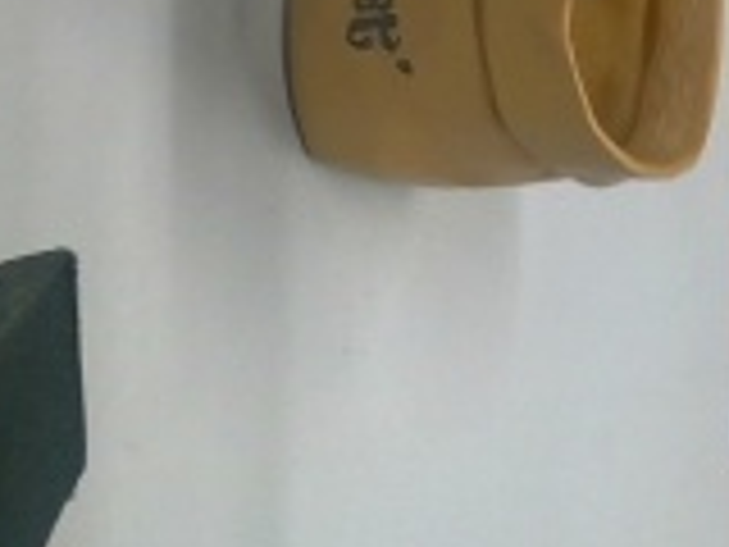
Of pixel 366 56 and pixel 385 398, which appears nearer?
pixel 366 56

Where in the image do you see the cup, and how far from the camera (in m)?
[508, 20], 0.185 m

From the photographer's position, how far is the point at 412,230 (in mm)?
264

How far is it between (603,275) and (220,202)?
16.4 centimetres

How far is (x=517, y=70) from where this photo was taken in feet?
0.614

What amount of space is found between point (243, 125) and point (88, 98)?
4.0 cm

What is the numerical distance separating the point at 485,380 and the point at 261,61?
116 mm

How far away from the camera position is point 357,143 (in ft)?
0.723

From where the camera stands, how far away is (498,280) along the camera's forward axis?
0.961ft

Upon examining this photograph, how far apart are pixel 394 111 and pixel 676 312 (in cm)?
20.3

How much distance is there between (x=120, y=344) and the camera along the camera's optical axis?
19.7 centimetres

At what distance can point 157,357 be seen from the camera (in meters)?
0.204

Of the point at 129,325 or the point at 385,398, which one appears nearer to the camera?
the point at 129,325

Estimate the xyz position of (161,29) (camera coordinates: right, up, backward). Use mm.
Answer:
(-43, 51, -205)

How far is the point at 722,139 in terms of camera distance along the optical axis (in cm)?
40.5

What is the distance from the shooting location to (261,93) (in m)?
0.225

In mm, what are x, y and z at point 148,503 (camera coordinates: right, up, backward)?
(-44, -47, -201)

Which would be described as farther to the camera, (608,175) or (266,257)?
(266,257)
